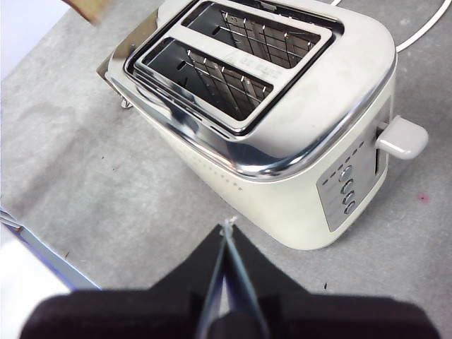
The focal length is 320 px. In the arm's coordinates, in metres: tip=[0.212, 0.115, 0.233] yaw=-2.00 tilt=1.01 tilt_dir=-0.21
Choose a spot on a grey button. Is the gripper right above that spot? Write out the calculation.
Grey button: pixel (347, 187)
Spot straight below the gripper: (305, 320)
Error right in the picture ~ 0.058 m
Error up in the picture ~ 0.077 m
Picture right, in the arm's axes = (cos(yaw), sin(yaw)) = (cos(-2.00), sin(-2.00)) = (-0.416, -0.909)
Picture up, in the arm's axes = (-sin(yaw), cos(yaw)) = (0.909, -0.416)
Move = error right * picture right + error up * picture up = 0.058 * (-0.416, -0.909) + 0.077 * (0.909, -0.416) = (0.046, -0.085) m
Target = tip + move = (0.212, 0.115) + (0.046, -0.085) = (0.258, 0.030) m
Distance to move = sqrt(0.046**2 + (-0.085)**2) = 0.097 m
Lined up (within 0.02 m)? 0.097 >= 0.02, so no
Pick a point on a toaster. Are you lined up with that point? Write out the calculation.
Toaster: pixel (269, 93)
Spot straight below the gripper: (305, 320)
Error right in the picture ~ 0.014 m, ignoring height (the point only appears left of the landing spot because of the viewpoint)
Error up in the picture ~ 0.123 m
Picture right, in the arm's axes = (cos(yaw), sin(yaw)) = (cos(-2.00), sin(-2.00)) = (-0.416, -0.909)
Picture up, in the arm's axes = (-sin(yaw), cos(yaw)) = (0.909, -0.416)
Move = error right * picture right + error up * picture up = 0.014 * (-0.416, -0.909) + 0.123 * (0.909, -0.416) = (0.106, -0.064) m
Target = tip + move = (0.212, 0.115) + (0.106, -0.064) = (0.318, 0.051) m
Distance to move = sqrt(0.106**2 + (-0.064)**2) = 0.124 m
Lined up (within 0.02 m)? 0.124 >= 0.02, so no
